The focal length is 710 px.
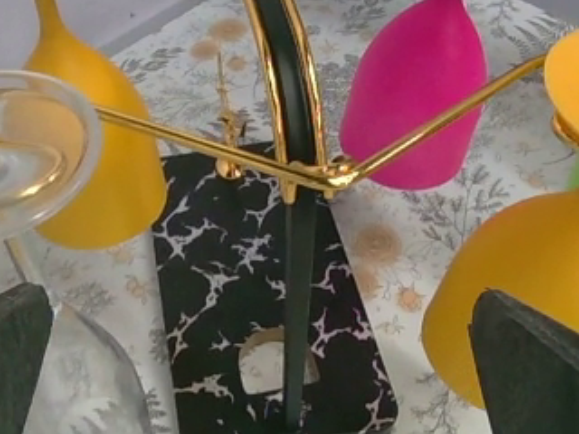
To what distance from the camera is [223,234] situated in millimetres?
535

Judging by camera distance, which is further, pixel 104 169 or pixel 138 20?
pixel 138 20

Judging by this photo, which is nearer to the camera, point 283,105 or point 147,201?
point 283,105

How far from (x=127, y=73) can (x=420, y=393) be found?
41.0 cm

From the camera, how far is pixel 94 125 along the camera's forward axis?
205 millimetres

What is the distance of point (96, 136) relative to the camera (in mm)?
204

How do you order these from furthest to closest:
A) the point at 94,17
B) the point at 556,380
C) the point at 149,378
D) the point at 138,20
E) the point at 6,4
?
the point at 138,20 > the point at 94,17 > the point at 6,4 > the point at 149,378 > the point at 556,380

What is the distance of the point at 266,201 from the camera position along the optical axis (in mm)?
556

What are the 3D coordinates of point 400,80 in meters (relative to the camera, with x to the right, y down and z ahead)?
(0.062, -0.076, 0.392)

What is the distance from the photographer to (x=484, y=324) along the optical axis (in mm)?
144

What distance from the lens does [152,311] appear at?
1.681 feet

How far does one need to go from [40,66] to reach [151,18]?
43.7 centimetres

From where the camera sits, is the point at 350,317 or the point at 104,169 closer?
the point at 104,169

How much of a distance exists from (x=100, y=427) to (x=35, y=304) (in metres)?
0.18

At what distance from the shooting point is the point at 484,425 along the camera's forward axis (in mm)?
466

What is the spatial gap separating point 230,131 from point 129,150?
0.29m

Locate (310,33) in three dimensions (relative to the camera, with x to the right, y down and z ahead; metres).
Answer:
(0.021, -0.190, 0.728)

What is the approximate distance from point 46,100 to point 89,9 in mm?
520

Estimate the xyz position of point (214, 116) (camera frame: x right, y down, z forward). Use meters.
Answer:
(-0.069, -0.092, 0.644)

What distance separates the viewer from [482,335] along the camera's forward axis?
0.14m

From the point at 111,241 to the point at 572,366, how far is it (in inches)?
11.97

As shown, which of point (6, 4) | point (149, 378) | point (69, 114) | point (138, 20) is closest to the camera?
point (69, 114)

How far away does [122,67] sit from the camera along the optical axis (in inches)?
26.98
